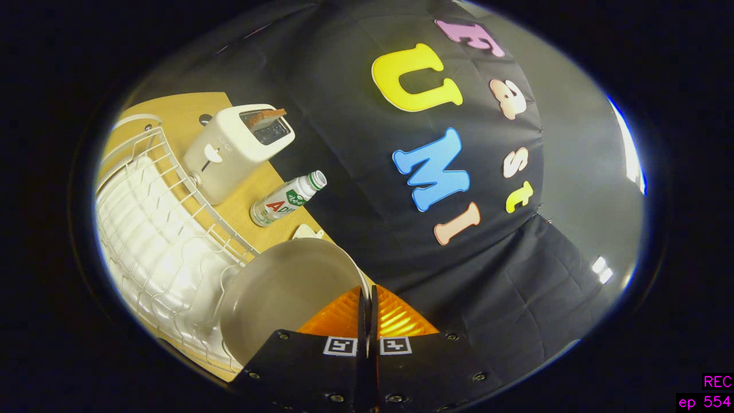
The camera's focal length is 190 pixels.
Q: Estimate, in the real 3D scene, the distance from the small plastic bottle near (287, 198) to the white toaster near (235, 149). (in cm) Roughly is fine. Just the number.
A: 14
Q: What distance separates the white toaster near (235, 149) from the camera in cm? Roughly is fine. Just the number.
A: 19
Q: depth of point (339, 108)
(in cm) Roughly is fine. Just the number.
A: 51
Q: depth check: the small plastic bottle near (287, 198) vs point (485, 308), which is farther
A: point (485, 308)
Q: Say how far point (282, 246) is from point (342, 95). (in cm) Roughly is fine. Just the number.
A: 56
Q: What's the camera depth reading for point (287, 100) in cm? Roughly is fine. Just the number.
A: 45
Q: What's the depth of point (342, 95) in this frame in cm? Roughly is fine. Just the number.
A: 48
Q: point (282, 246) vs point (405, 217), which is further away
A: point (405, 217)
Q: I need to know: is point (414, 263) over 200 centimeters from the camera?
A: No.
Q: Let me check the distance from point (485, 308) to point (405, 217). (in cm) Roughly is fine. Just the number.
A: 79
